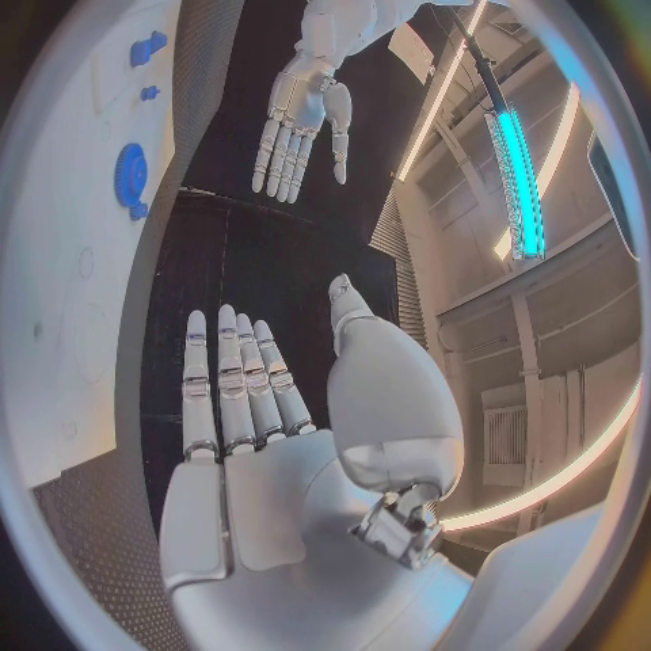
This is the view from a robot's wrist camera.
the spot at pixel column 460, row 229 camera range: 1.86 meters
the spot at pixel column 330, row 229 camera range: 1.07 meters
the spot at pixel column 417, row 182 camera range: 2.22 meters
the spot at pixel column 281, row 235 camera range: 0.91 meters
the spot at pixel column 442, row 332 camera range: 1.82 meters
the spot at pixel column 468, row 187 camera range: 1.62 meters
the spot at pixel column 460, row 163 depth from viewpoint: 1.40 meters
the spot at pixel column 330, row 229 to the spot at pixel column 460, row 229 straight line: 2.03 meters
